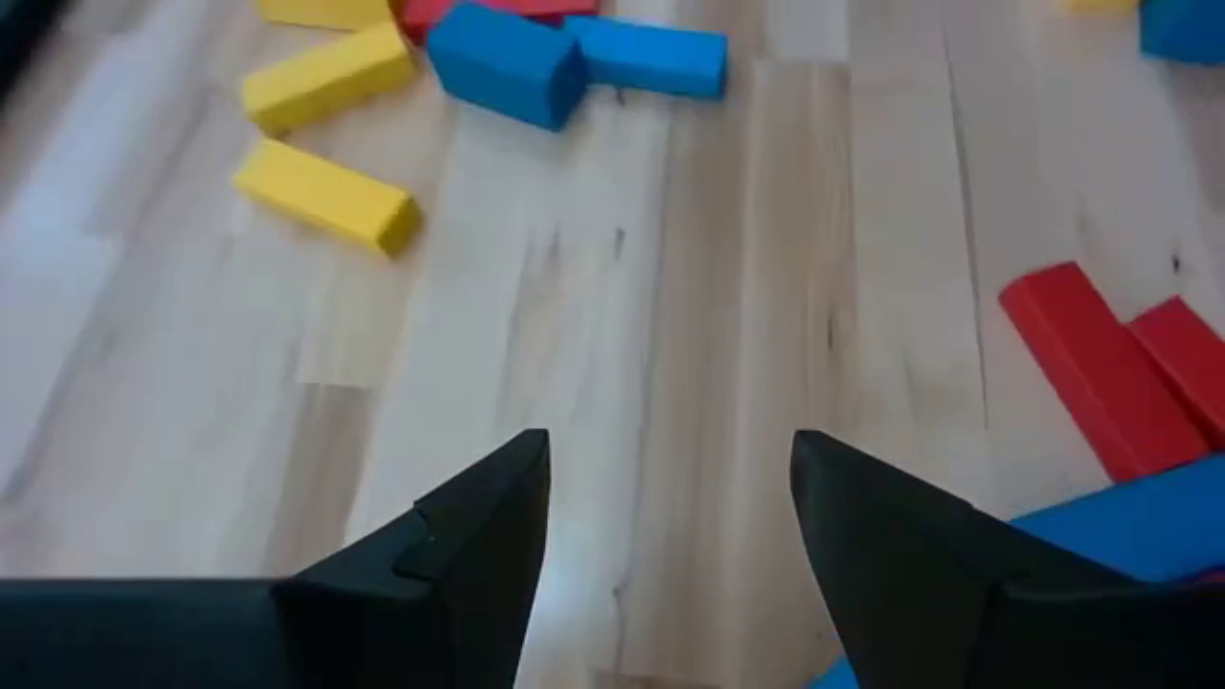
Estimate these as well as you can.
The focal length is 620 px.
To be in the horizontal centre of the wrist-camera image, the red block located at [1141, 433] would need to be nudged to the left.
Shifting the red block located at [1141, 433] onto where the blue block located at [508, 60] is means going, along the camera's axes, 21.5 cm left, 14.7 cm up and 5.6 cm forward.
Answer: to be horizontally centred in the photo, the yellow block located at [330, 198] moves right.
